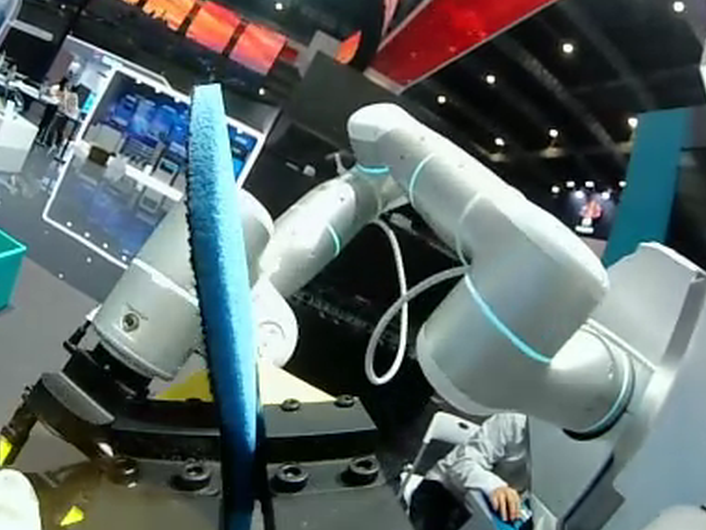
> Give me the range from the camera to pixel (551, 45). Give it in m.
4.20 m
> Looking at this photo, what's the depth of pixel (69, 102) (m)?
4.64 m
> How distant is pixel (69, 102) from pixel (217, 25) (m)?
2.89 m
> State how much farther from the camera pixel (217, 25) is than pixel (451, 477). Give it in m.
4.29 m
